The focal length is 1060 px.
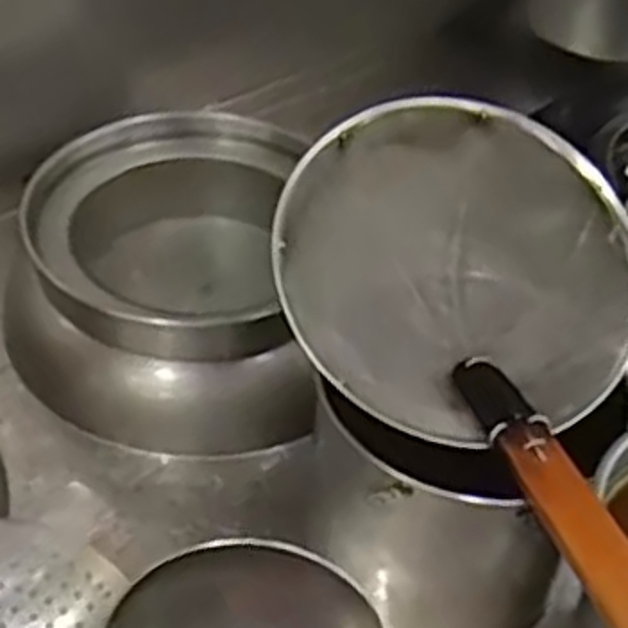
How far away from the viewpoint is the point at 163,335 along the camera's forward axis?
1.035 metres

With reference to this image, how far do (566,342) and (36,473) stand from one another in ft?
1.619

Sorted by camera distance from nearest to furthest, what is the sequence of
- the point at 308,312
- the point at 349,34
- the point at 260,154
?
the point at 308,312, the point at 260,154, the point at 349,34

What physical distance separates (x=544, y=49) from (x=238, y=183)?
707 mm

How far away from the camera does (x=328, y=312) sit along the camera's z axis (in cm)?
81.5

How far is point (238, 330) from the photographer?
102.5cm

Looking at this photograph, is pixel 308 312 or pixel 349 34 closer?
pixel 308 312

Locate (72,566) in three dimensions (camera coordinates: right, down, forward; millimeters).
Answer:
(-186, 195, 814)

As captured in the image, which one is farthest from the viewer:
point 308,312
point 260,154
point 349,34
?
point 349,34

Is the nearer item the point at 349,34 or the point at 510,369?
the point at 510,369

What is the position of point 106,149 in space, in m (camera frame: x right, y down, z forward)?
(-0.207, -0.163, 1.088)

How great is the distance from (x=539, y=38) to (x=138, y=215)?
0.801m

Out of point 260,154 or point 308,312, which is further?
point 260,154

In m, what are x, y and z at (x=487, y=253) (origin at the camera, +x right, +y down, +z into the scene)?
(0.150, -0.052, 0.914)

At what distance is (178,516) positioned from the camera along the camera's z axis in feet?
3.112

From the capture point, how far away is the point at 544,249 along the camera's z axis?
90.6 centimetres

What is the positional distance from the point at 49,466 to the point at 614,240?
54.5 cm

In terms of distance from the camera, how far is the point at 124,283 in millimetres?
1150

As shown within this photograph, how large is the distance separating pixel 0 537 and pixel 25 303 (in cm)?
30.9

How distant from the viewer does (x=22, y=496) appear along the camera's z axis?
3.182 feet

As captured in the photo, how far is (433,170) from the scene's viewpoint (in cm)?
90.7

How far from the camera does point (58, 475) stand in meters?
0.975

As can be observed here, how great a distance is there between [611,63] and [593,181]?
75.6 centimetres
